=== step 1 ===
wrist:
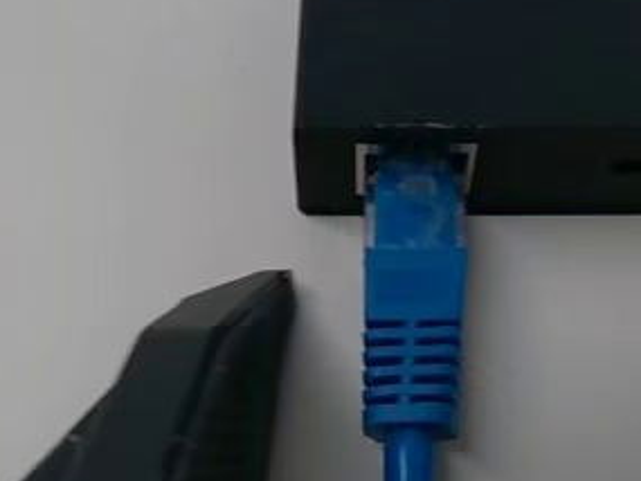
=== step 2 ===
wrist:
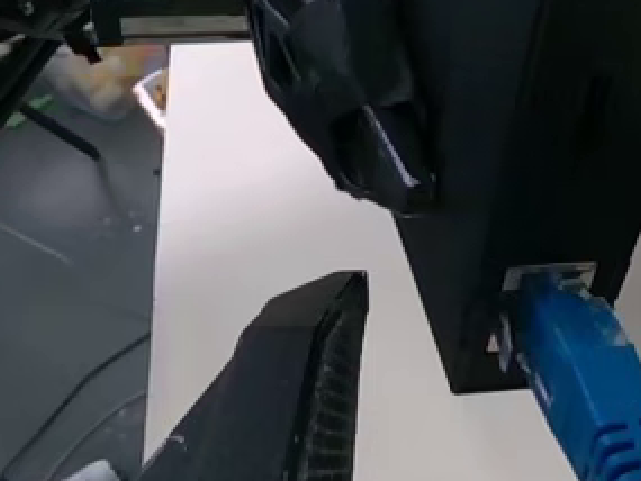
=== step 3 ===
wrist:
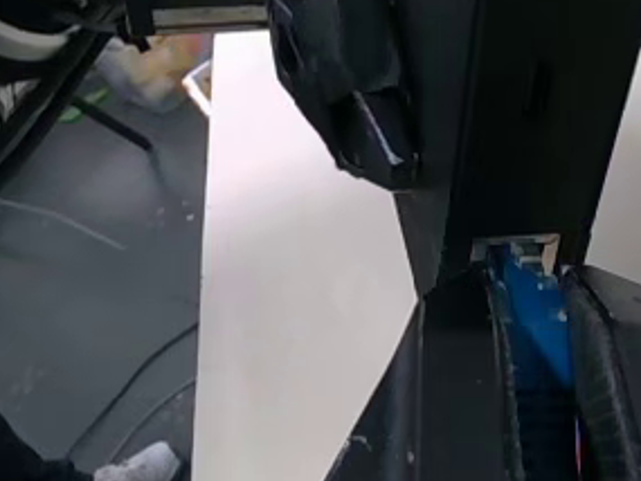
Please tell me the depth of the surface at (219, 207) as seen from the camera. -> 16.2 inches
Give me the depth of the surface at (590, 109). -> 3.7 inches
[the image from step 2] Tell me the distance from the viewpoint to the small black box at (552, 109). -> 3.5 inches
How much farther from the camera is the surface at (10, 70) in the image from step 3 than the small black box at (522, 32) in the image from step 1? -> 7.1 inches
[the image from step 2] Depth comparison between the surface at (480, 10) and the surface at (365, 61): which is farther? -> the surface at (365, 61)
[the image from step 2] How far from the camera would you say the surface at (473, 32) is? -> 3.9 inches
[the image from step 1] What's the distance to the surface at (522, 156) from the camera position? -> 4.1 inches
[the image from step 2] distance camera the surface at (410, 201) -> 4.4 inches
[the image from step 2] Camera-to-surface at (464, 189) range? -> 4.1 inches
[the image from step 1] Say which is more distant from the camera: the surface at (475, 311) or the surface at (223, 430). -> the surface at (475, 311)
